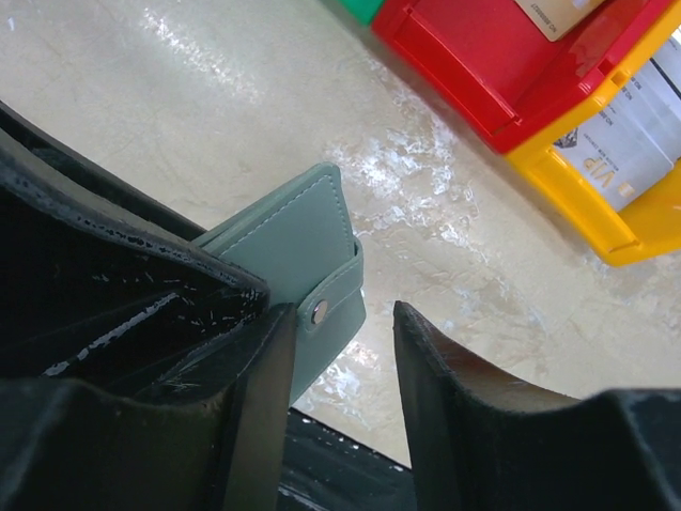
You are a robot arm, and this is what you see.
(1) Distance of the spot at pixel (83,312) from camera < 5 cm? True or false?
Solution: False.
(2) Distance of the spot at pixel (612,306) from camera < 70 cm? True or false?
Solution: True.
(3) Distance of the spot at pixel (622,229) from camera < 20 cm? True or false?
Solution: False.
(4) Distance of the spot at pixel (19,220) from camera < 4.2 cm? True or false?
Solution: False.
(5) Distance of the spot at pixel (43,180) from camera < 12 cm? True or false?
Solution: True.
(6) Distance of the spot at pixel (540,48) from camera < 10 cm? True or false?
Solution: False.
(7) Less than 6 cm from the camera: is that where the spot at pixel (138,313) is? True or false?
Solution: False.
